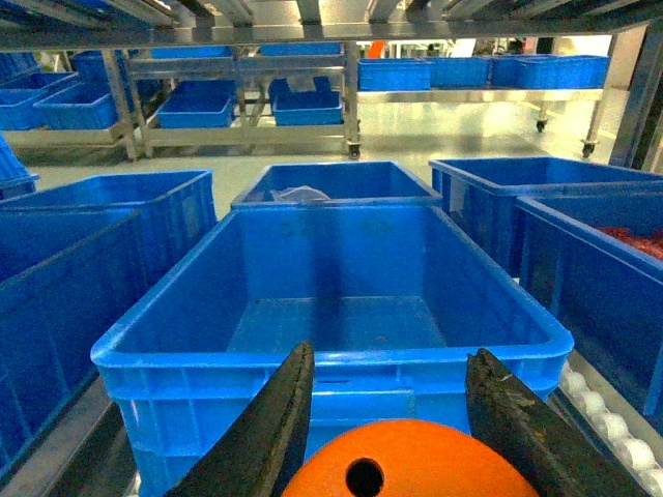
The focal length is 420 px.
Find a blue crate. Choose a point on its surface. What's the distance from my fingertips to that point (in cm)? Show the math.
Where the fingertips would meet: at (374, 352), depth: about 10.1 cm
Blue crate: at (395, 295), depth: about 70.6 cm
Forward = object depth - fingertip depth = 70.6 - 10.1 = 60.5 cm
Right of the fingertips: about 8.8 cm
Down from the fingertips: about 4.1 cm
Total distance = sqrt(forward^2 + right^2 + down^2) = sqrt(60.5^2 + 8.8^2 + 4.1^2) = 61.3 cm
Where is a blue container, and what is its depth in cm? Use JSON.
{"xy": [73, 271], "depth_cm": 49.1}
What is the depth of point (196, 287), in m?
0.446
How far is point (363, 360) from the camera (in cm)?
26.0
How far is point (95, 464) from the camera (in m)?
0.408
